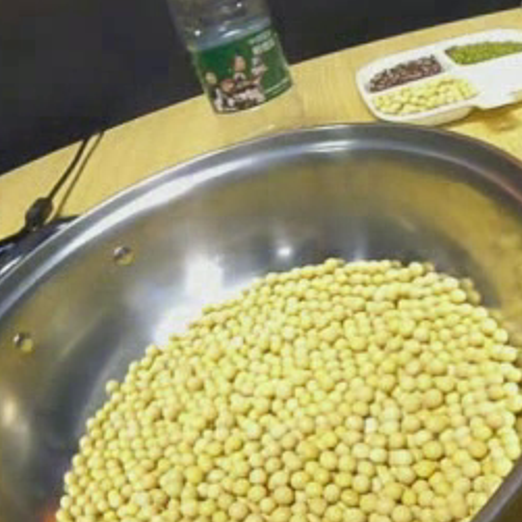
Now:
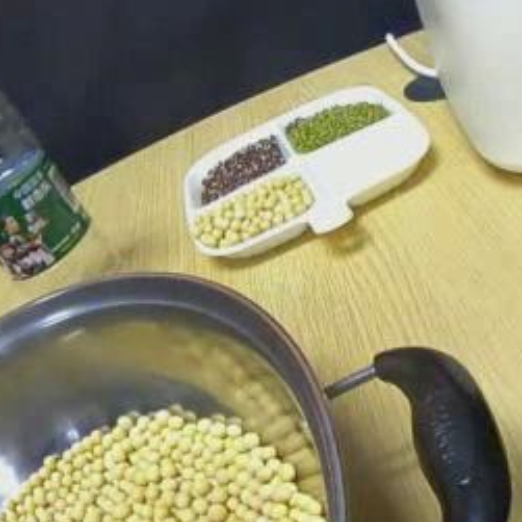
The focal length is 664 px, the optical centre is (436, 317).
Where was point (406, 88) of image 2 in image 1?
out of view
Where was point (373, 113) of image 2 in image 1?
[519, 46]
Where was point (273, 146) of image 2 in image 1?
[433, 61]
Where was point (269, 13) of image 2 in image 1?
out of view
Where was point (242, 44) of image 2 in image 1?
out of view
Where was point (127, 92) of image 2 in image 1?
[293, 17]
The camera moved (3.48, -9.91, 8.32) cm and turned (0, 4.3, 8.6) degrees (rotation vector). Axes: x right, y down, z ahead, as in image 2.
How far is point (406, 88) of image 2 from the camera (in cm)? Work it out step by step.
Same point in image 1: out of view, so can't triangulate
Depth ≈ 44.5 cm
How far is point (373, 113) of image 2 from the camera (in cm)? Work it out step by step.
Same point in image 1: (519, 46)
Lens distortion: too large to triangulate
Depth ≈ 39.9 cm
